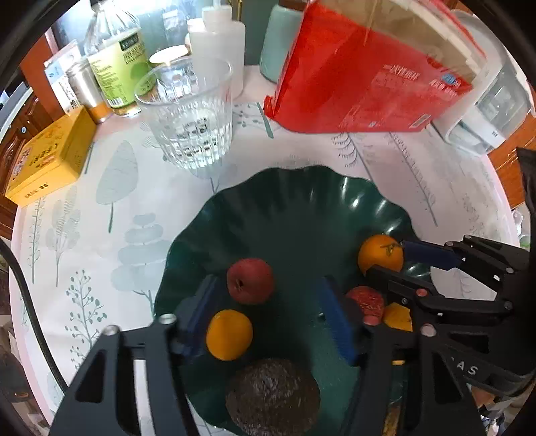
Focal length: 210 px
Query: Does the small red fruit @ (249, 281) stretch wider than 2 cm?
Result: yes
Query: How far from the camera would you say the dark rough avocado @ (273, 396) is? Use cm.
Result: 8.2 cm
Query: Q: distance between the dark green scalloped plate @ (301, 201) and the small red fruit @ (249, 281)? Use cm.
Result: 8.2 cm
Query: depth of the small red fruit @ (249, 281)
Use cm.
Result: 12.4 cm
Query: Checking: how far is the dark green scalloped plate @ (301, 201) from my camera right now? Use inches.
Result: 6.7 in
